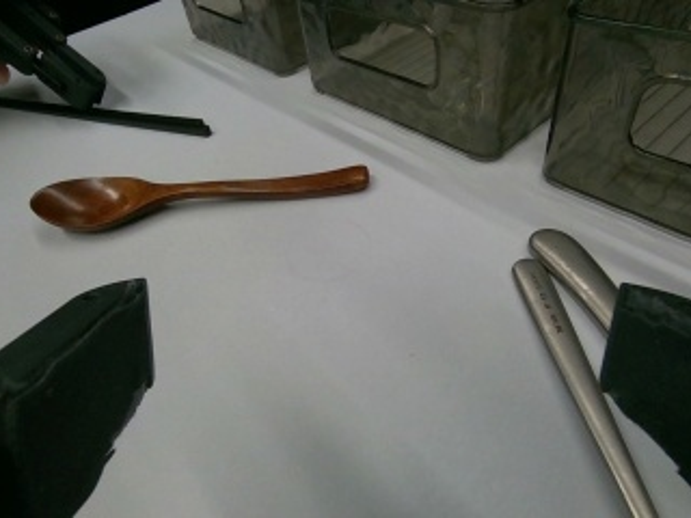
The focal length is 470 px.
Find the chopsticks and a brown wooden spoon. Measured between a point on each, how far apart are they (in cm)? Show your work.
Chopsticks: at (109, 115), depth ≈ 34.3 cm
Brown wooden spoon: at (173, 197), depth ≈ 24.9 cm
Difference in the image plane ≈ 10.7 cm
Depth difference = 34.3 − 24.9 = 9.4 cm
Distance = √(difference in the image plane² + depth difference²) = √(10.7² + 9.4²) = 14.2 cm
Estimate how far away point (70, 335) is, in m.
0.066
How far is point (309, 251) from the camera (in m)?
0.218
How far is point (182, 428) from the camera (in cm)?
16.7
